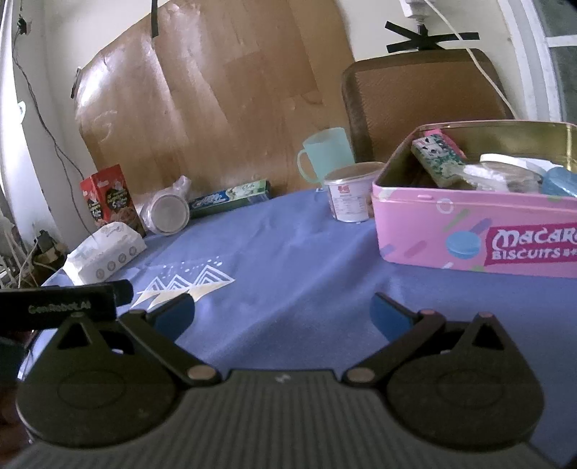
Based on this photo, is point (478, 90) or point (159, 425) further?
point (478, 90)

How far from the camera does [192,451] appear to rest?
33 mm

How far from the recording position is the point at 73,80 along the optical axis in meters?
0.553

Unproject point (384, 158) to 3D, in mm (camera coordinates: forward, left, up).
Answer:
(483, -202, 144)

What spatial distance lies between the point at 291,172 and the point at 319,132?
10.8 cm

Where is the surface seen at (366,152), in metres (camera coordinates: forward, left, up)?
(0.493, -0.168, 0.157)

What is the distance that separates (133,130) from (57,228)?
1.371 feet

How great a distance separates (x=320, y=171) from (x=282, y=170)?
0.126 m

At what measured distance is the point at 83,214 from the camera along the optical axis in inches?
29.12

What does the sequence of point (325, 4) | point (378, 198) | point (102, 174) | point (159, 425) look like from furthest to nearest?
point (102, 174), point (325, 4), point (378, 198), point (159, 425)

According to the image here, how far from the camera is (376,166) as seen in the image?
0.319m

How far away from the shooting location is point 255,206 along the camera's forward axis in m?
0.512

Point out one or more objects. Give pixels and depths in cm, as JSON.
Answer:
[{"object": "pink biscuit tin", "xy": [469, 230], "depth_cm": 16.0}]

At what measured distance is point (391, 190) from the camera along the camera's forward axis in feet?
0.629

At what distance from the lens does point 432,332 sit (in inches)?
2.77

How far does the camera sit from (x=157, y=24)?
1.496 ft

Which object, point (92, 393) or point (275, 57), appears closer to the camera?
point (92, 393)

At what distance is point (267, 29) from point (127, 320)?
1.886ft
